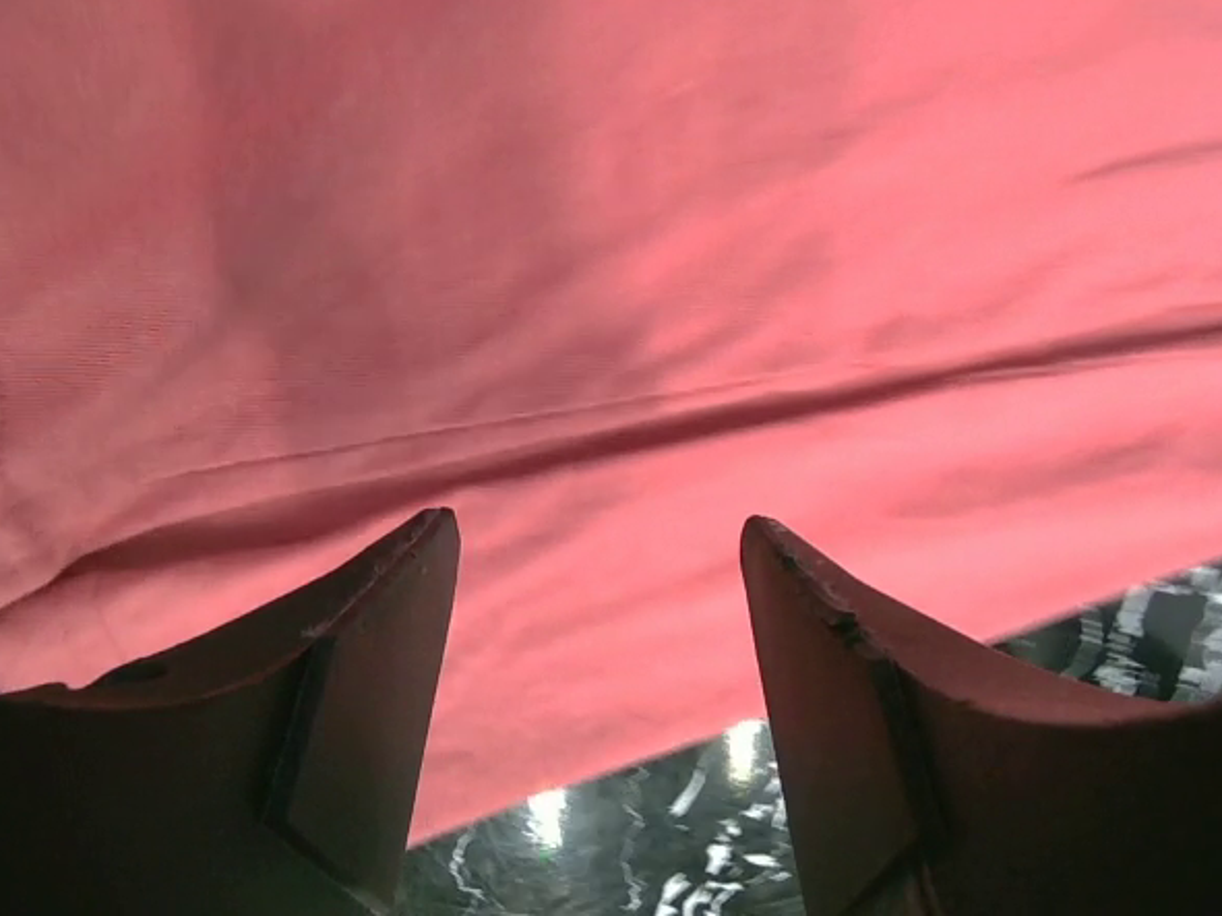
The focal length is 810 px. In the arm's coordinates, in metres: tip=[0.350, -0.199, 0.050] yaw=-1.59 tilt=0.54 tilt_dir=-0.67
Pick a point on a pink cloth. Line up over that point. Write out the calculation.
Pink cloth: at (613, 242)
Spot straight below the gripper: (542, 444)
Error right in the picture: about 0.015 m
Error up in the picture: about 0.045 m
Picture right, in the arm's axes = (cos(yaw), sin(yaw)) = (cos(-1.59), sin(-1.59)) = (-0.019, -1.000)
Picture up, in the arm's axes = (-sin(yaw), cos(yaw)) = (1.000, -0.019)
Move = error right * picture right + error up * picture up = 0.015 * (-0.019, -1.000) + 0.045 * (1.000, -0.019) = (0.045, -0.016) m
Goal = tip + move = (0.350, -0.199) + (0.045, -0.016) = (0.395, -0.215) m
Distance to move = sqrt(0.045^2 + (-0.016)^2) = 0.048 m
Lined up before moving (within 0.02 m)? 0.048 >= 0.02, so no
